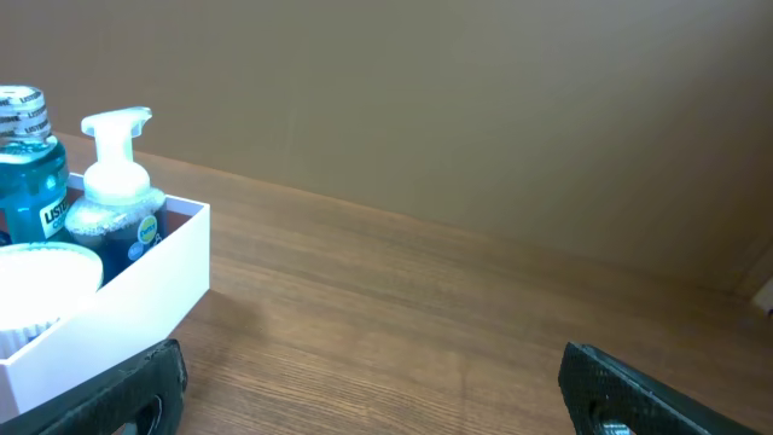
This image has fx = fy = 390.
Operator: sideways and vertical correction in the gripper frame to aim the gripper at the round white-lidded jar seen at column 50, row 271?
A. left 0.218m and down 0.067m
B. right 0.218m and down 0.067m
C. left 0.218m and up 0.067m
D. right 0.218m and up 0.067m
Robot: A
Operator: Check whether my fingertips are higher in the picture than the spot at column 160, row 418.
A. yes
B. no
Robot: A
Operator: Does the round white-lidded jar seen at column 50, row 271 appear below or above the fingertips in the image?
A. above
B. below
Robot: A
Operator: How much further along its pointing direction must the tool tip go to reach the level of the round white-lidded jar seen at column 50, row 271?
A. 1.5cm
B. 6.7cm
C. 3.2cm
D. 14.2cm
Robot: D
